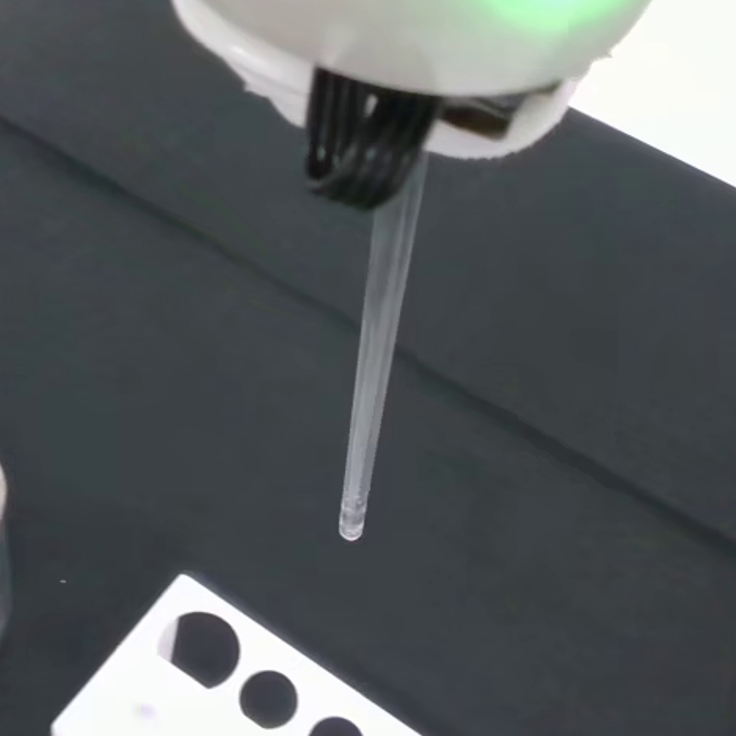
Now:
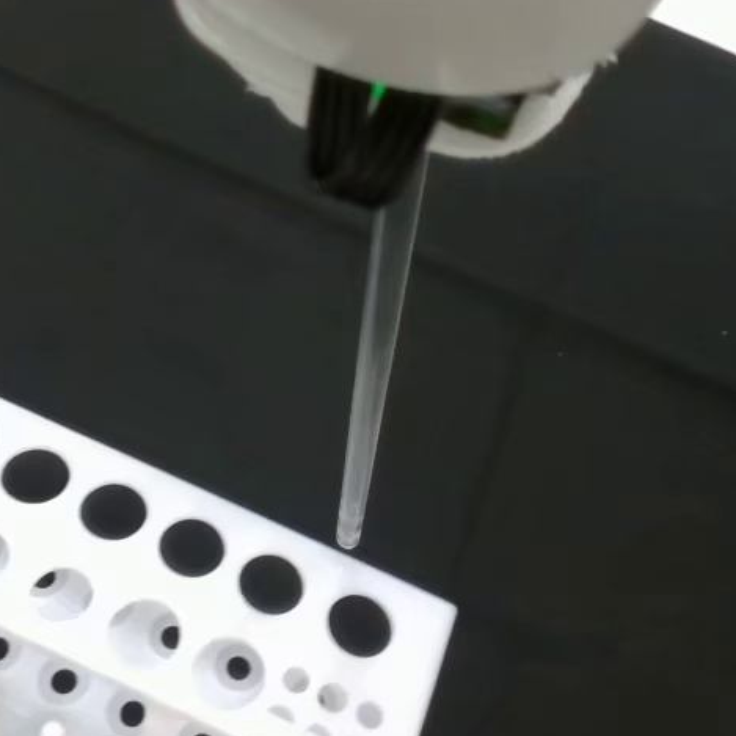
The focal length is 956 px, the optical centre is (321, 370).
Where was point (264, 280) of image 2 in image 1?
[509, 512]
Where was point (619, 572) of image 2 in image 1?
out of view
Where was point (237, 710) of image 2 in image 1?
out of view
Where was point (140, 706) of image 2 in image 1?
out of view
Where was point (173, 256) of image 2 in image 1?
[423, 479]
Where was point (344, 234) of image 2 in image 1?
[587, 470]
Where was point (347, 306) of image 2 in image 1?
[591, 550]
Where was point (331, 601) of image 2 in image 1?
out of view
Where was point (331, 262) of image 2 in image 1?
[575, 500]
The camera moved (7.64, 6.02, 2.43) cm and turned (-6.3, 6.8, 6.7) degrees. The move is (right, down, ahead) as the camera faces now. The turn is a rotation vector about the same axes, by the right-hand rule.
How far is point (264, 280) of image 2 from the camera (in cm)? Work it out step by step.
In image 1: (509, 512)
Lens distortion: small
With the camera's turn undone = (509, 512) rotated by (6.3, -6.8, -6.7) degrees = (401, 389)
Parallax in x = 401 - 264 = 137 px
Pixels from centre = 401 - 321 = 80 px
Depth = (focal length · move right - pixels from centre · move ahead) / parallax = (956 · 7.64 - 80 · 2.43) / 137 = (7303.84 - 194.4) / 137 = 7109.44 / 137 = 51.9 cm
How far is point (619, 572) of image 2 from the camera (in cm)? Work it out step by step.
In image 1: out of view, so can't triangulate
Depth by eye ≈ 46.1 cm
